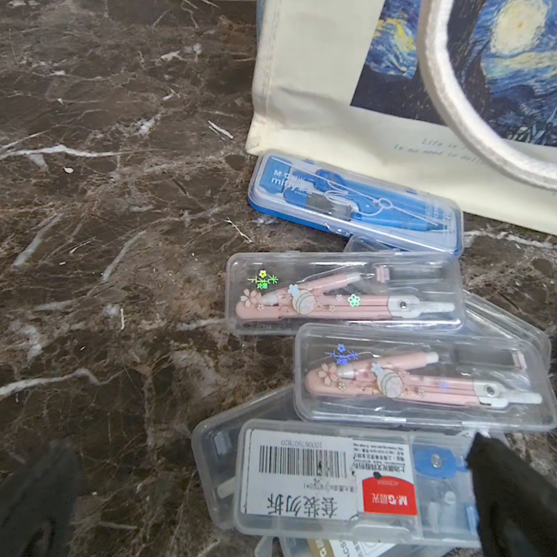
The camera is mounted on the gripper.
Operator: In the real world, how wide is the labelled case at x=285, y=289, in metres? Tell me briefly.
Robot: Probably around 0.039 metres.
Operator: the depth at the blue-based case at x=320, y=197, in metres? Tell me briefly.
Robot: Around 0.283 metres.
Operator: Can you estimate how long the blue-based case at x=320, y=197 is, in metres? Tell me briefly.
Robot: Probably 0.156 metres.
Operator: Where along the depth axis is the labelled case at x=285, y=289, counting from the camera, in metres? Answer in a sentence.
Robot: That's 0.230 metres.
